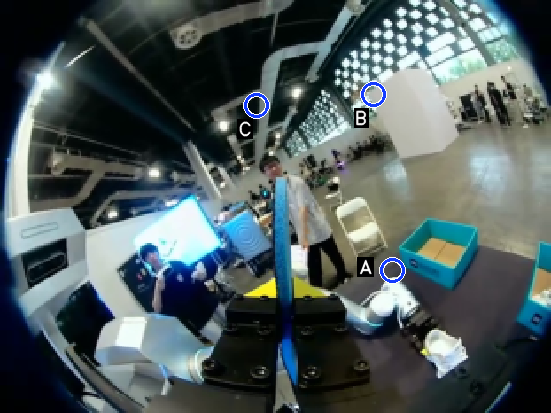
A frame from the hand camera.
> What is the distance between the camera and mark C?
6.05 m.
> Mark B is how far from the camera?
4.87 m.
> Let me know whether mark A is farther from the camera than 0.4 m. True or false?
True.
